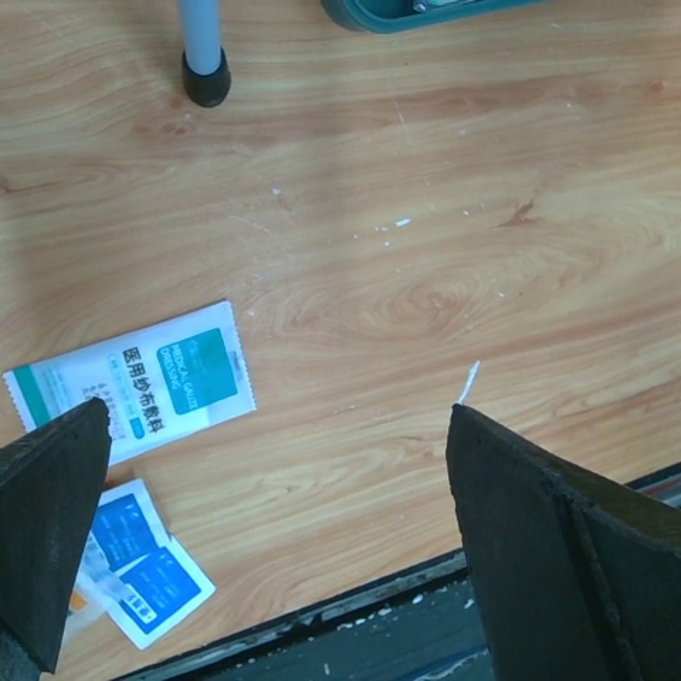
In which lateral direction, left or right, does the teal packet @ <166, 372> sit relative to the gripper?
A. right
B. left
B
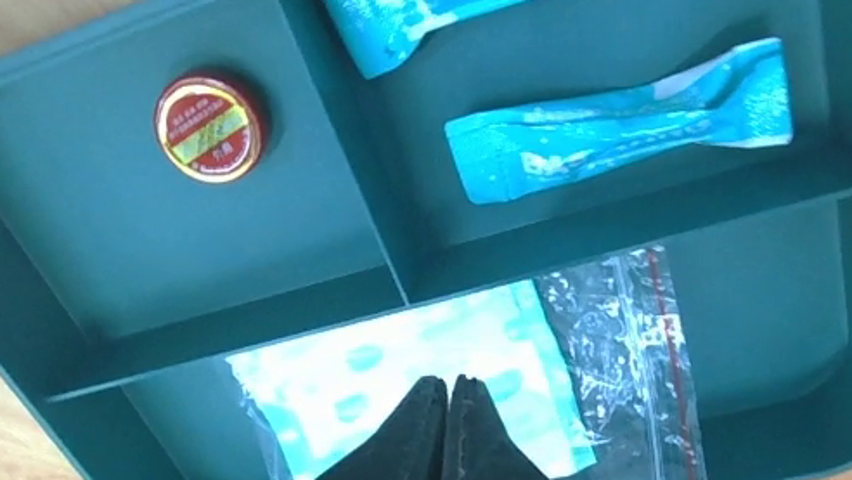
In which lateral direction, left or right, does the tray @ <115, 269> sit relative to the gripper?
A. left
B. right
A
